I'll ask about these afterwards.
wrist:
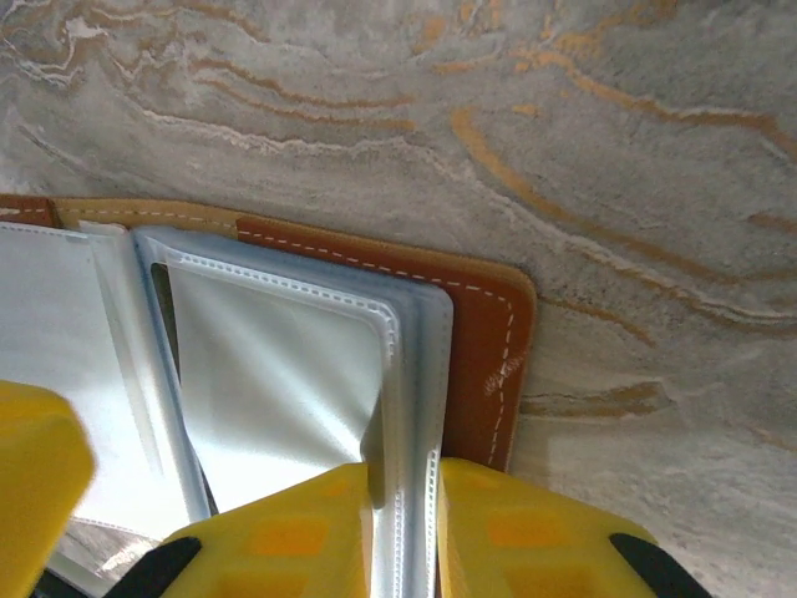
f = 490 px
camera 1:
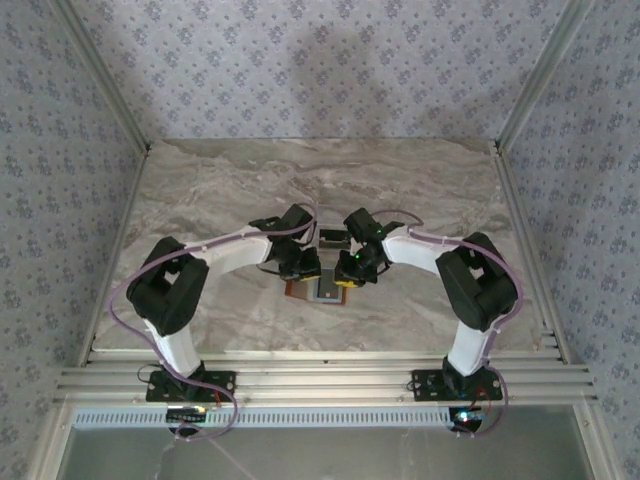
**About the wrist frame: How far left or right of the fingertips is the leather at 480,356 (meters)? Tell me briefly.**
0.012 m to the right, approximately.

